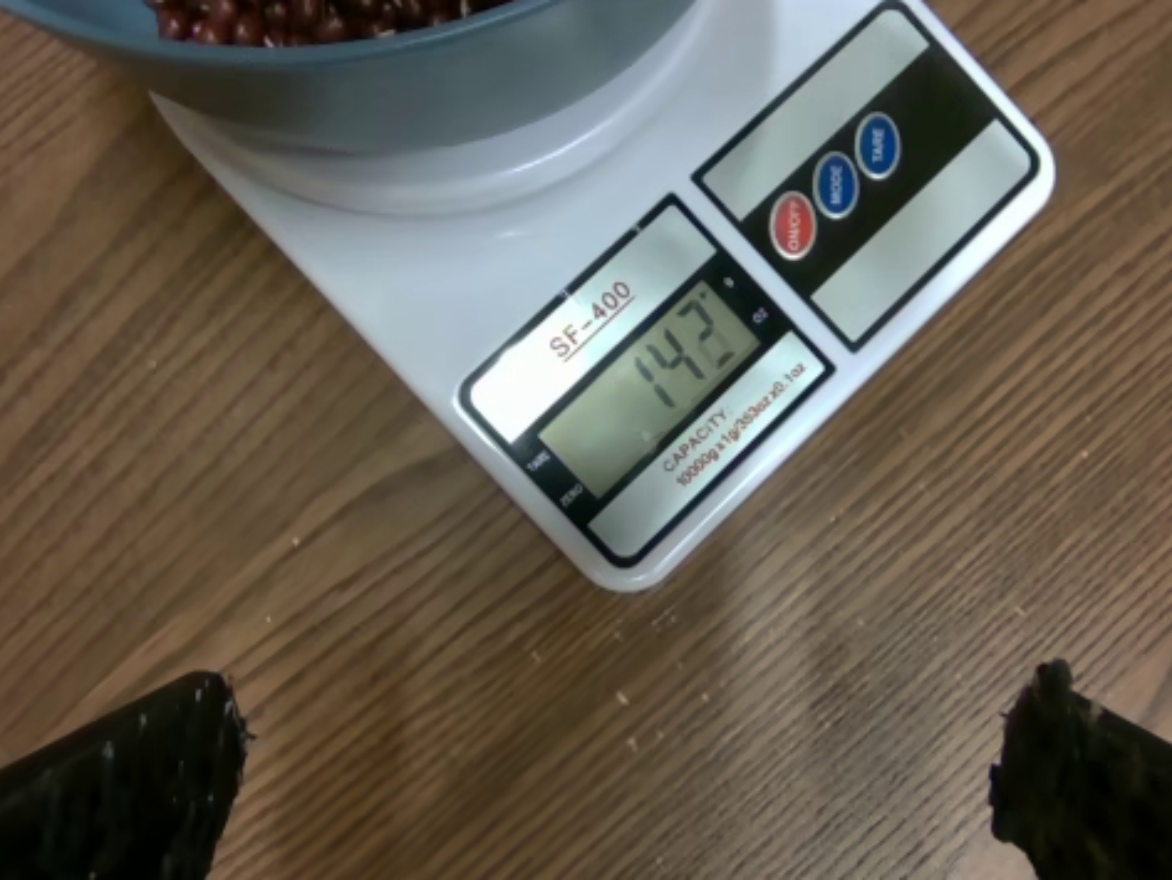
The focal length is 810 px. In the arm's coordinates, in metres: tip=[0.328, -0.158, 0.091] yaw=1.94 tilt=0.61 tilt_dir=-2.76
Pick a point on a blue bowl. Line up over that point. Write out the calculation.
Blue bowl: at (447, 85)
Going straight down, the gripper lands at: (633, 641)
Gap right in the picture ≈ -0.029 m
Gap up in the picture ≈ 0.089 m
Picture right, in the arm's axes = (cos(yaw), sin(yaw)) = (cos(1.94), sin(1.94)) = (-0.361, 0.933)
Picture up, in the arm's axes = (-sin(yaw), cos(yaw)) = (-0.933, -0.361)
Move = gap right · picture right + gap up · picture up = -0.029 · (-0.361, 0.933) + 0.089 · (-0.933, -0.361) = (-0.073, -0.059) m
Target = tip + move = (0.328, -0.158) + (-0.073, -0.059) = (0.255, -0.217) m
Distance to move = √((-0.073)² + (-0.059)²) = 0.094 m
Lined up before moving (within 0.02 m)? 0.094 ≥ 0.02, so no
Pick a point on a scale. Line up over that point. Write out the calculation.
Scale: at (635, 276)
Going straight down, the gripper lands at: (633, 641)
Gap right in the picture ≈ -0.001 m
Gap up in the picture ≈ 0.082 m
Picture right, in the arm's axes = (cos(yaw), sin(yaw)) = (cos(1.94), sin(1.94)) = (-0.361, 0.933)
Picture up, in the arm's axes = (-sin(yaw), cos(yaw)) = (-0.933, -0.361)
Move = gap right · picture right + gap up · picture up = -0.001 · (-0.361, 0.933) + 0.082 · (-0.933, -0.361) = (-0.076, -0.031) m
Target = tip + move = (0.328, -0.158) + (-0.076, -0.031) = (0.252, -0.189) m
Distance to move = √((-0.076)² + (-0.031)²) = 0.082 m
Lined up before moving (within 0.02 m)? 0.082 ≥ 0.02, so no
